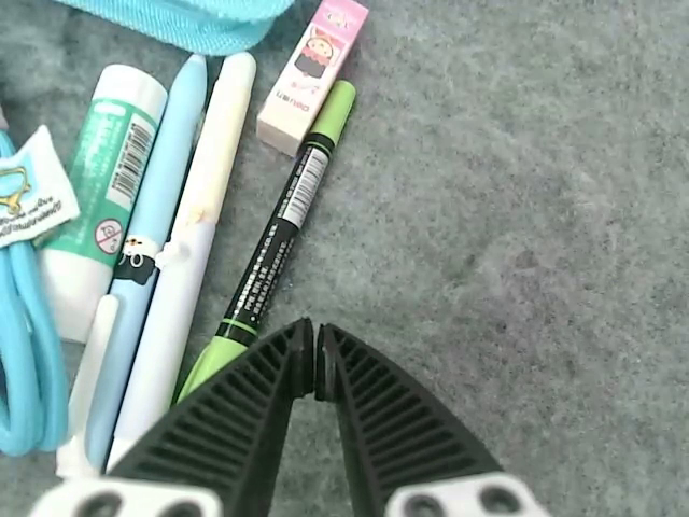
* **true distance the pale blue pen near (x=157, y=225) to the surface at (x=335, y=391):** 3 inches
* **real distance the white pen near (x=205, y=215) to the green marker near (x=284, y=225):** 1 inch
* **the green marker near (x=284, y=225) distance to camera:** 6 inches
* **depth at the white pen near (x=205, y=215):** 6 inches
* **depth reading for the surface at (x=568, y=438):** 6 inches
* **the pale blue pen near (x=157, y=225) depth from viewpoint:** 6 inches
